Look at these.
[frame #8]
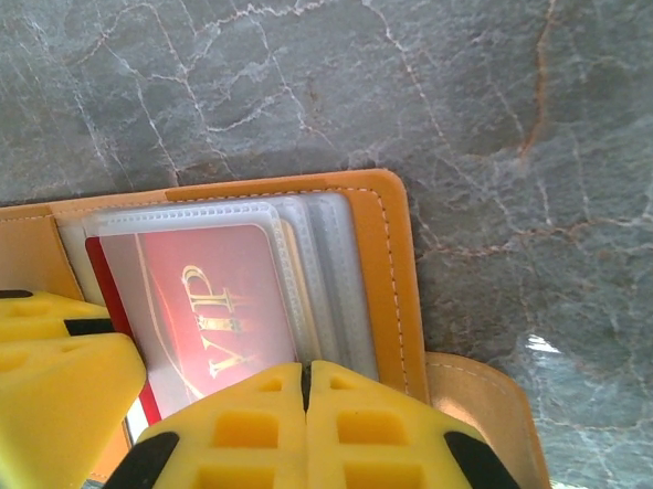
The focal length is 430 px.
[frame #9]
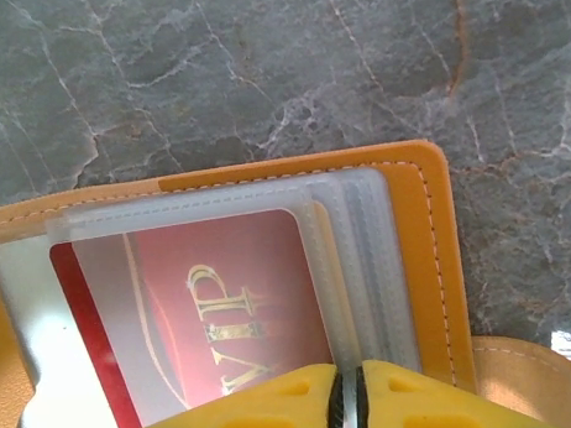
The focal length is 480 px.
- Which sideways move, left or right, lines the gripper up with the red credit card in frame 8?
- Left.
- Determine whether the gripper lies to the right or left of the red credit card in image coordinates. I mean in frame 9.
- Right.
